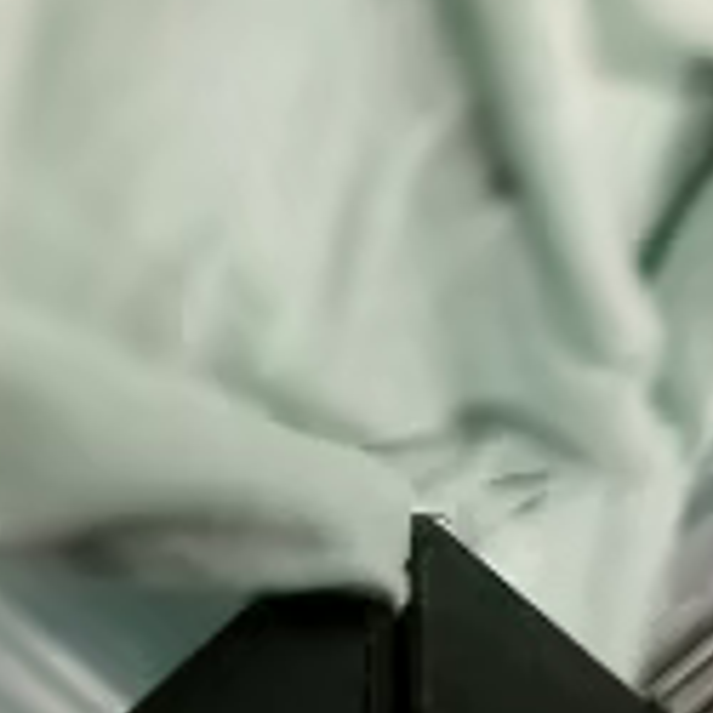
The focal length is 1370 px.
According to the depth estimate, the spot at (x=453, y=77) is 215mm from the camera.
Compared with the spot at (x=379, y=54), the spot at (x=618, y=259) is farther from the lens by 57mm.
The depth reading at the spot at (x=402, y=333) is 231mm.
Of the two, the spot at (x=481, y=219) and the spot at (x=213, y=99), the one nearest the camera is the spot at (x=213, y=99).
